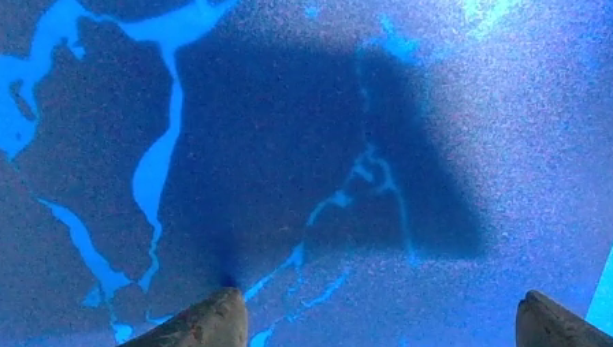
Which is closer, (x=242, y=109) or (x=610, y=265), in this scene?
(x=242, y=109)

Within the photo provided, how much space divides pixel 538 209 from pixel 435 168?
3.6 cm

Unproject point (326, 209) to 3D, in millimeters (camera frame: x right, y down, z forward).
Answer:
(5, 9, 140)

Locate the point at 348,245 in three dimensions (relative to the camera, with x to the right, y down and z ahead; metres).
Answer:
(0.011, 0.018, 0.148)

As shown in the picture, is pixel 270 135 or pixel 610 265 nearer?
pixel 270 135

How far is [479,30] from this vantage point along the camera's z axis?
0.396 feet

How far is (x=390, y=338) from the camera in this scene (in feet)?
0.56

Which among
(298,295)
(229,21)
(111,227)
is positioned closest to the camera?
(229,21)

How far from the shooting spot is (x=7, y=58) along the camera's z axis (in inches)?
4.33

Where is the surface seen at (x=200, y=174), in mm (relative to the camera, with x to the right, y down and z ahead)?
(-22, 0, 129)

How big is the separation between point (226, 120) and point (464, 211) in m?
0.06

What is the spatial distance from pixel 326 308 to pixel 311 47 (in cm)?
7.4

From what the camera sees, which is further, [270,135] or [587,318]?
[587,318]

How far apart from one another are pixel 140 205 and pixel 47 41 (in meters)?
0.04

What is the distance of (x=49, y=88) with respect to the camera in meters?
0.11

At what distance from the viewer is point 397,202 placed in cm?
14.3

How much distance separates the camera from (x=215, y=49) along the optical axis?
0.12 metres

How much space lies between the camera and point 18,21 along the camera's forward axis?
0.351 ft

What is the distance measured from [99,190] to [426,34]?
0.241 ft

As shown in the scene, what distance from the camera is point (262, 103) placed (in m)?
0.12

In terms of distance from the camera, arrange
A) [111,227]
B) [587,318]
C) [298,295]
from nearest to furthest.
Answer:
[111,227]
[298,295]
[587,318]

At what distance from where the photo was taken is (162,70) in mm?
115

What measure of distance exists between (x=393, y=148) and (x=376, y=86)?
0.02 m
